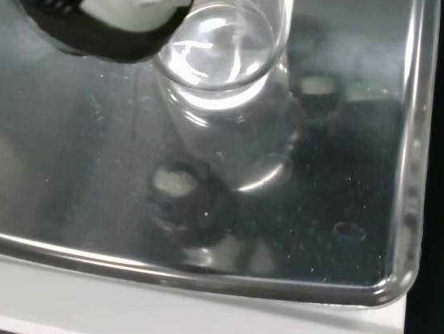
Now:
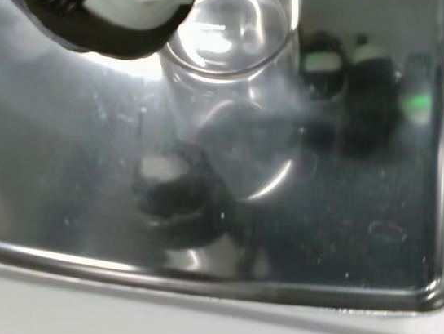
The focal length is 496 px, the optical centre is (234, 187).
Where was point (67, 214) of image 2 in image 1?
[68, 209]
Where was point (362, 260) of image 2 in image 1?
[326, 257]
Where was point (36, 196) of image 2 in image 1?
[40, 192]
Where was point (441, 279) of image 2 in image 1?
[391, 277]
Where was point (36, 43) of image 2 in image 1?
[38, 46]
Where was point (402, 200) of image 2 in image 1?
[365, 204]
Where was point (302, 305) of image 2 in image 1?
[271, 297]
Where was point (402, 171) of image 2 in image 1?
[366, 177]
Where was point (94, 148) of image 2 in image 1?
[92, 148]
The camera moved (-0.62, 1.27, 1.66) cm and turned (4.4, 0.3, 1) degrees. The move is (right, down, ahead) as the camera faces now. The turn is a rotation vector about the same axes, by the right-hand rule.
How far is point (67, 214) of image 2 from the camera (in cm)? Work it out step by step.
In image 1: (68, 209)
Lens distortion: small
Without the rotation = (68, 209) rotated by (-4.4, -0.3, -1) degrees = (65, 250)
Shift in y = 250 − 214 = 36 px
Pixels from centre = 250 − 187 = 63 px
Depth = (focal length × move down − pixels from centre × move ahead) / shift = (496 × 1.27 − 63 × 1.66) / 36 = (629.92 − 104.58) / 36 = 525.34 / 36 = 14.6 cm
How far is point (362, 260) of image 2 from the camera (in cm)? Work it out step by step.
In image 1: (326, 257)
Lens distortion: small
Without the rotation = (326, 257) rotated by (-4.4, -0.3, -1) degrees = (326, 295)
Shift in x = 326 − 362 = -36 px
Pixels from centre = 326 − 234 = 92 px
Depth = (focal length × move right − pixels from centre × move ahead) / shift = (496 × (-0.62) − 92 × 1.66) / (-36) = (-307.52 − 152.72) / (-36) = -460.24 / (-36) = 12.8 cm
